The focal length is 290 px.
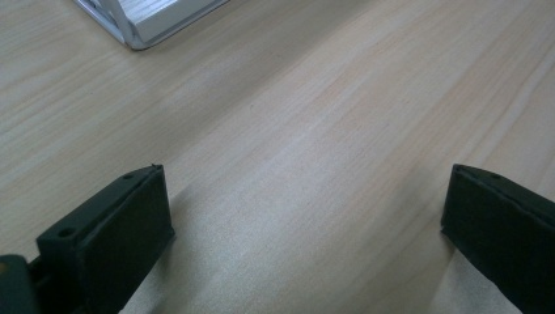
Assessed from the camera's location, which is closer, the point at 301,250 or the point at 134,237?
the point at 134,237

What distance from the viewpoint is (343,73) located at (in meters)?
0.17

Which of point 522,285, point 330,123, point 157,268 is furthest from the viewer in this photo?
point 330,123

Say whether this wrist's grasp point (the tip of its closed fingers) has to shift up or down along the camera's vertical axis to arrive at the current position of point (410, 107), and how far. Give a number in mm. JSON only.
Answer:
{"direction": "up", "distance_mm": 34}

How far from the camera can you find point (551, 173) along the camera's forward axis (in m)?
0.14

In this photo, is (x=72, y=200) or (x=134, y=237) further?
(x=72, y=200)

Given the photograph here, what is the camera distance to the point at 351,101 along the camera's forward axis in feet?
0.51

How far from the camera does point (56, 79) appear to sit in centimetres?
17.0

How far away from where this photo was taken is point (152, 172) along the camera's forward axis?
0.286 ft

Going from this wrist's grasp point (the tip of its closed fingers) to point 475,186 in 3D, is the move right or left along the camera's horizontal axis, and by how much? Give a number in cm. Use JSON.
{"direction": "right", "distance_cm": 4.9}

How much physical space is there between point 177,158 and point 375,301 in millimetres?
110

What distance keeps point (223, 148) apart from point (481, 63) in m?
0.16

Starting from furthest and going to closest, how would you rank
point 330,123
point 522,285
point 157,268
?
point 330,123 → point 157,268 → point 522,285

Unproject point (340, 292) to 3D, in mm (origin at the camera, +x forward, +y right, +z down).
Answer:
(114, 25, 54)

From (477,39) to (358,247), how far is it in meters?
0.15

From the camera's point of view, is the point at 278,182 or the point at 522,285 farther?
the point at 278,182

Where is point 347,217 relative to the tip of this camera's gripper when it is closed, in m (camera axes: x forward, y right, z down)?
(0.014, 0.022, 0.020)

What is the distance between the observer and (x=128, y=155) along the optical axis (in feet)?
0.48

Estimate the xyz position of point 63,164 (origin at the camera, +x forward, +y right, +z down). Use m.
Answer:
(0.144, -0.109, 0.004)

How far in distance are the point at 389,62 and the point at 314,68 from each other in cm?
4.5

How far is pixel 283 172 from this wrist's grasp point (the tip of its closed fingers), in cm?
2.5

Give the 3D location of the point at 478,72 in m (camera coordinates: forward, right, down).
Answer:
(0.164, 0.117, -0.049)

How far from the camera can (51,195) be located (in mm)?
136

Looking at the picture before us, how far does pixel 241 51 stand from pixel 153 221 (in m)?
0.12

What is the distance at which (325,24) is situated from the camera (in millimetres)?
185

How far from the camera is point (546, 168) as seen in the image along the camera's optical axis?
5.39 inches

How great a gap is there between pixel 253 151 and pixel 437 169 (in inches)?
3.57
